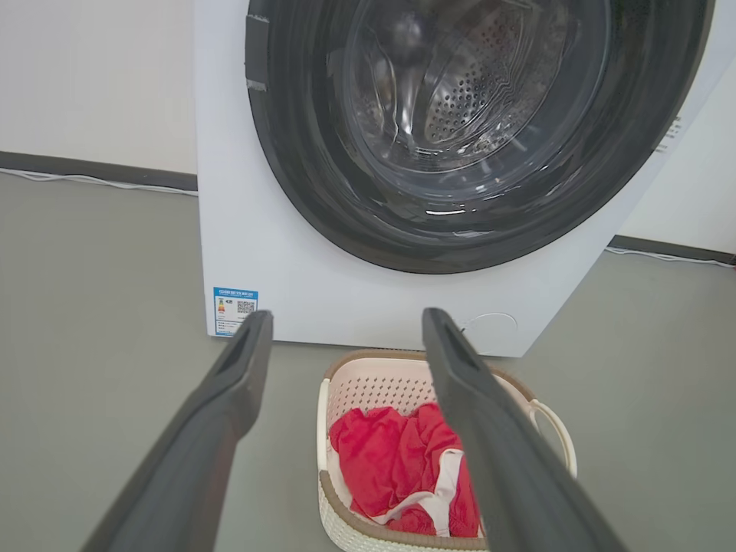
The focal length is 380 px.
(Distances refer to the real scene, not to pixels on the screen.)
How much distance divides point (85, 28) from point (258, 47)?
776mm

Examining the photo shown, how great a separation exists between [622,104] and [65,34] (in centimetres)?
109.8

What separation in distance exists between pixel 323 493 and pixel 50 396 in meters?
0.439

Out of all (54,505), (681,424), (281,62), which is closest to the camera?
(281,62)

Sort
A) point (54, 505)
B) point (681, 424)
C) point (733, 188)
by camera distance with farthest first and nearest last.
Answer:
1. point (733, 188)
2. point (681, 424)
3. point (54, 505)

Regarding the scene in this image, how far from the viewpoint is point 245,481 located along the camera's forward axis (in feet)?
1.589

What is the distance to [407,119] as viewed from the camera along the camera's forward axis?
1.491 feet

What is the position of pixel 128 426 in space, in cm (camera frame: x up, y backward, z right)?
(-21.2, -50.5, -33.6)

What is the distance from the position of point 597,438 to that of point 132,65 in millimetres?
1249

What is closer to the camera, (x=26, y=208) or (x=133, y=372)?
(x=133, y=372)

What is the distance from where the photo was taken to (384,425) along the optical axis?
547 mm

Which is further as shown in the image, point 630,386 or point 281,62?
point 630,386

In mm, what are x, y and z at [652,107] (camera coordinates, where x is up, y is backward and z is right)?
(193, -423, 325)

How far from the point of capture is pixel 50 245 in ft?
2.417

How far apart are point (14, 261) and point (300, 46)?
74.2cm

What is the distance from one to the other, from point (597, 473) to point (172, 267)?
856 millimetres

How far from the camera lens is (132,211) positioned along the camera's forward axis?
0.881 m

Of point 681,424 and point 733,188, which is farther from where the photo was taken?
point 733,188

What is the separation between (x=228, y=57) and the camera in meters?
0.352

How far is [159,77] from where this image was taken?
0.854 meters

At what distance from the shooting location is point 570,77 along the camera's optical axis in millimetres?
433

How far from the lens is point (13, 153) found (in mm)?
925

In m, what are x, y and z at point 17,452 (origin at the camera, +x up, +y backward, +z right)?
(-0.229, -0.446, -0.452)
